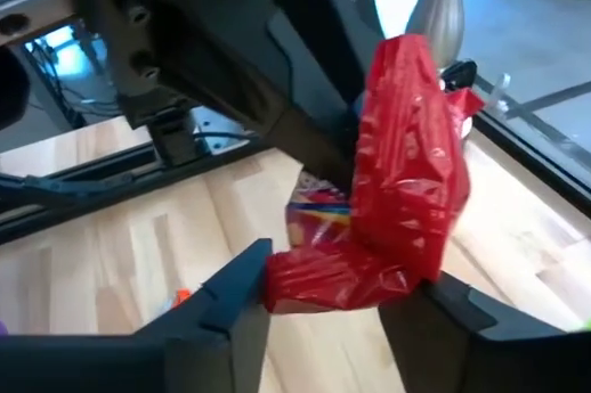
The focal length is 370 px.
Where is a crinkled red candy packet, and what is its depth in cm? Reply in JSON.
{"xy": [369, 243], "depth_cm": 7.8}
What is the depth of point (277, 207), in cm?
42.7
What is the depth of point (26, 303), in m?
0.374
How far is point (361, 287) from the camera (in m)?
0.080
